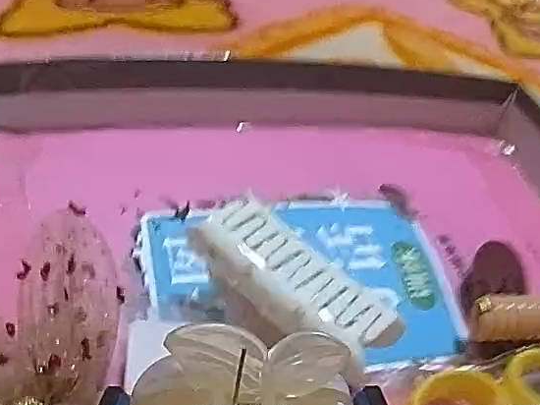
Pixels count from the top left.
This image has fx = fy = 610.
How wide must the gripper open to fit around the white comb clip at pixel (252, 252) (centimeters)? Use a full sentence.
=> The physical width of the white comb clip at pixel (252, 252) comes out to 2.7 centimeters.
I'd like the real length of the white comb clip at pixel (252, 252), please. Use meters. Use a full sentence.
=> In real life, the white comb clip at pixel (252, 252) is about 0.067 meters long.
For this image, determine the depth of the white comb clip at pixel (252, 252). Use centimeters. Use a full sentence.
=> The distance between the lens and the white comb clip at pixel (252, 252) is 19.4 centimeters.
